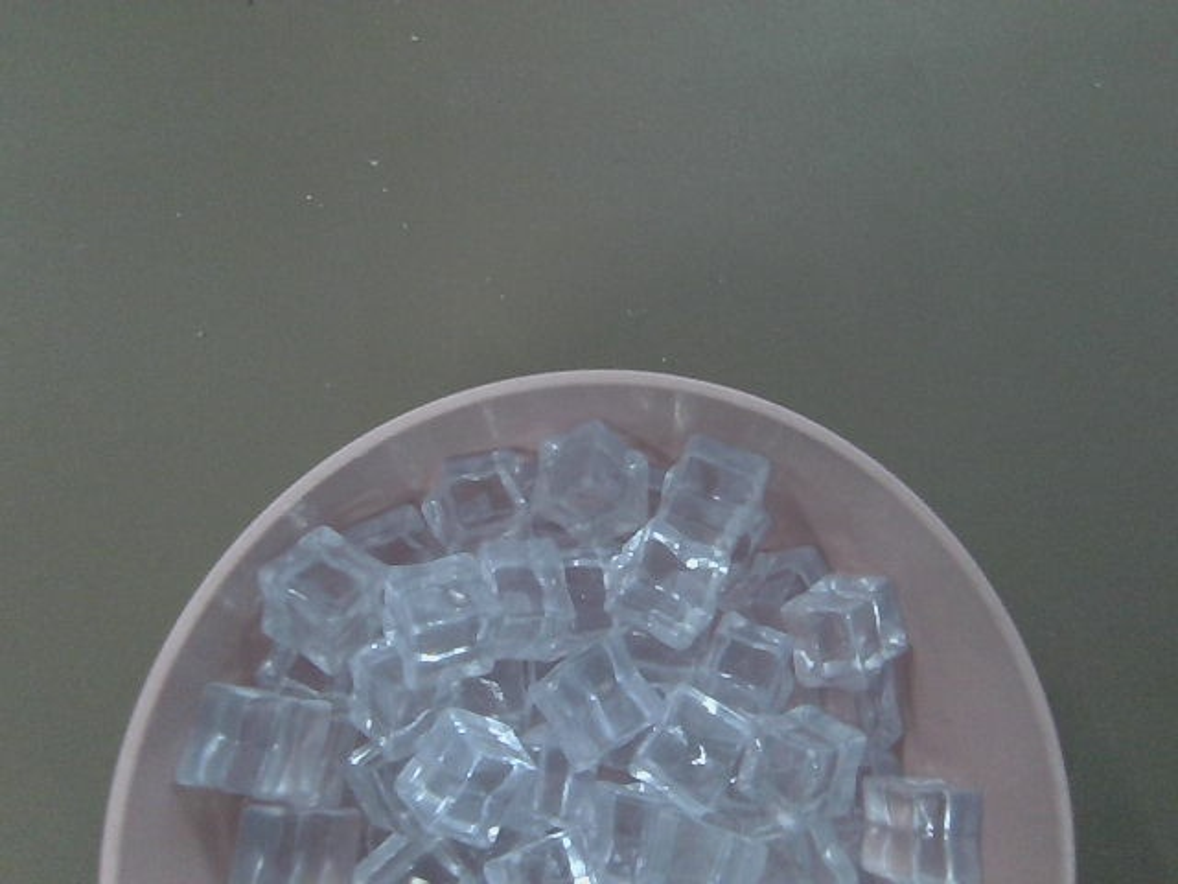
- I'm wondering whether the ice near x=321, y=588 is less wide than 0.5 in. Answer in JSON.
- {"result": false}
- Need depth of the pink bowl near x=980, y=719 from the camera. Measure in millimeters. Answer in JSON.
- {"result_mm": 220}
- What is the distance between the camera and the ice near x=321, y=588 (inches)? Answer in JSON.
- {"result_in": 7.9}
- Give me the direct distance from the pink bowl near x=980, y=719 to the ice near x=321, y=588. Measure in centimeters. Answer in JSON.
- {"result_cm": 16.8}
